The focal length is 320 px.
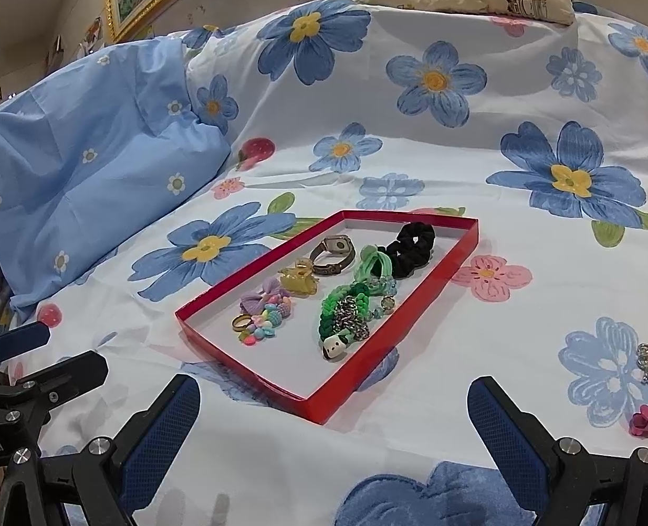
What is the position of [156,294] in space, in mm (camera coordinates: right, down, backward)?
(-228, 41, -397)

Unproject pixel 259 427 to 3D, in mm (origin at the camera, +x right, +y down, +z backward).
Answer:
(-37, 91, -161)

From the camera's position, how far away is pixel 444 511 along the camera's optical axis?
10.2 centimetres

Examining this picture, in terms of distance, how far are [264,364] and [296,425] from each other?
0.102 m

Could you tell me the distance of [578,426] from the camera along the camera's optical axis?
131 millimetres

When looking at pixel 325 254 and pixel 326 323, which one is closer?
pixel 326 323

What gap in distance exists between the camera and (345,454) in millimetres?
138

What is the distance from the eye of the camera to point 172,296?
375 millimetres

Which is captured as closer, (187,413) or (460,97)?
(187,413)

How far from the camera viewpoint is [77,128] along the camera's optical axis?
1.997ft

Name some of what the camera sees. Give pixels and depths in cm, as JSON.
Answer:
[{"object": "black scrunchie", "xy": [411, 242], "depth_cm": 35.4}, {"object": "red tray", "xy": [251, 375], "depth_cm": 20.8}]

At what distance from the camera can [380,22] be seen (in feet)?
1.591

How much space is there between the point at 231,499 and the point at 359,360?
0.388 feet

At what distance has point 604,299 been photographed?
20.8 cm

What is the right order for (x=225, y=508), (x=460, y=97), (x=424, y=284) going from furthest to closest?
(x=460, y=97) > (x=424, y=284) > (x=225, y=508)

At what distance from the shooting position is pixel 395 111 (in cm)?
55.0

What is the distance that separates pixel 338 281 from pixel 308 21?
1.872ft

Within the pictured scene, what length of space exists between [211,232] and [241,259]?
0.483ft
